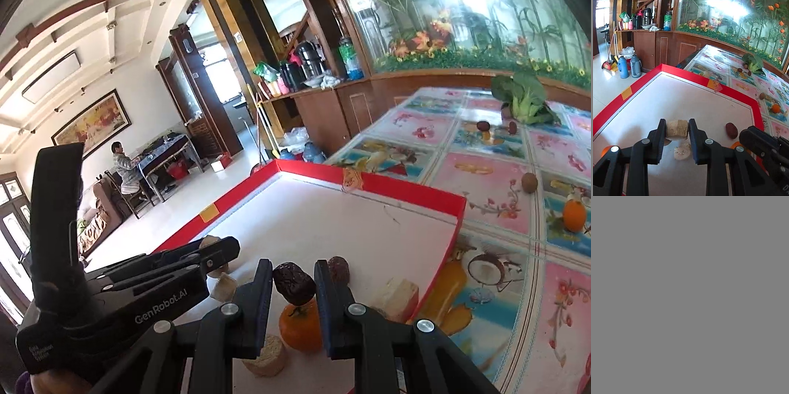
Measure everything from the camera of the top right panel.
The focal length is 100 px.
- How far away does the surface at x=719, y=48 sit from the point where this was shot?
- 67 cm.
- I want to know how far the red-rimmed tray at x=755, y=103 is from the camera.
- 22 cm.
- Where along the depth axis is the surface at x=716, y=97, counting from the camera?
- 24 cm.
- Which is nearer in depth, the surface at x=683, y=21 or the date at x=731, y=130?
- The date at x=731, y=130.
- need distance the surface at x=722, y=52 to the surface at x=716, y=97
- 50 cm.
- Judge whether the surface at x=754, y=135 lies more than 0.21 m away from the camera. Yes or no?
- No.
